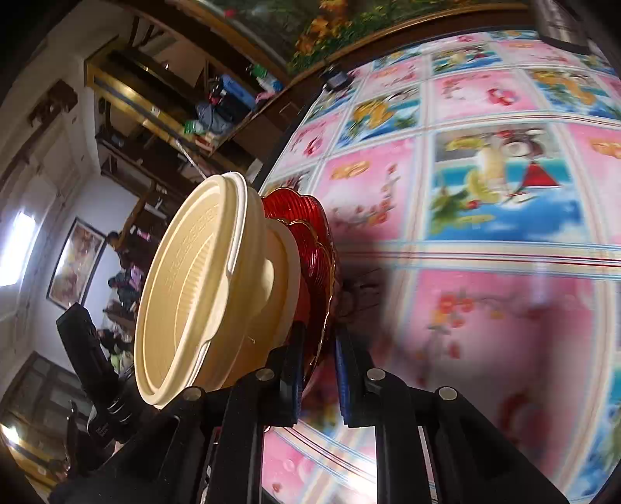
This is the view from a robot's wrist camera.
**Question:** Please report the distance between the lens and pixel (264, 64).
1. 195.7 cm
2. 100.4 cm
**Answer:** 2.

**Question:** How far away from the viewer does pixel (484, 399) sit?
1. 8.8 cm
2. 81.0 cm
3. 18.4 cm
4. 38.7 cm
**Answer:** 1.

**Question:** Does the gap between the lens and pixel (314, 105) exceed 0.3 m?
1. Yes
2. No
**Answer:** 1.

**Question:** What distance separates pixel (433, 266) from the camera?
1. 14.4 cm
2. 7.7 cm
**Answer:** 1.

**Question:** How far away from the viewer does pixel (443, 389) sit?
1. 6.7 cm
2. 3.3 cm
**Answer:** 1.

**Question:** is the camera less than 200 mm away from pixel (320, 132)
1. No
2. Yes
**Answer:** 1.

